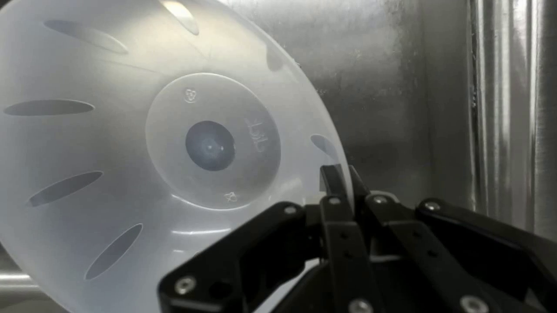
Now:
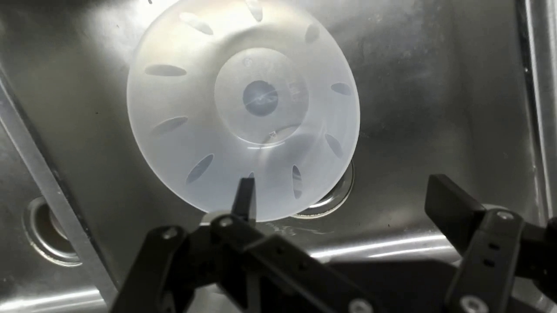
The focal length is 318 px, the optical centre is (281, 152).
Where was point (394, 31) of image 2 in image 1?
[372, 69]
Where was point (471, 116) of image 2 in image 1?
[435, 161]
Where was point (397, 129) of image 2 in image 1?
[366, 163]
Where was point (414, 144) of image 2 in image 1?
[380, 179]
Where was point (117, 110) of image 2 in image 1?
hidden
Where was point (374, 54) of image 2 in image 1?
[351, 88]
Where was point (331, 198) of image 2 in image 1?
hidden
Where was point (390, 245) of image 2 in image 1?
hidden
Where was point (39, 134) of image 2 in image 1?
hidden
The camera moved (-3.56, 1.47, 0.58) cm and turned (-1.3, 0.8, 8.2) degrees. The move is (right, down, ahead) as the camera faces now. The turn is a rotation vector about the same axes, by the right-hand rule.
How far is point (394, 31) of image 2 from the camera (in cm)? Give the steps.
In image 1: (372, 69)
Lens distortion: small
Corrected for the turn = (372, 69) rotated by (1.3, -0.8, -8.2) degrees = (355, 50)
Parallax in x = 355 - 394 = -39 px
Pixels from centre = 355 - 281 = 74 px
Depth = (focal length * move right - pixels from centre * move ahead) / parallax = (318 * (-3.56) - 74 * 0.58) / (-39) = (-1132.08 - 42.92) / (-39) = -1175 / (-39) = 30.1 cm
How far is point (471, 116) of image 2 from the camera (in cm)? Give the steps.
In image 1: (435, 161)
Lens distortion: small
Corrected for the turn = (435, 161) rotated by (1.3, -0.8, -8.2) degrees = (429, 132)
Parallax in x = 429 - 471 = -42 px
Pixels from centre = 429 - 281 = 148 px
Depth = (focal length * move right - pixels from centre * move ahead) / parallax = (318 * (-3.56) - 148 * 0.58) / (-42) = (-1132.08 - 85.84) / (-42) = -1217.92 / (-42) = 29.0 cm
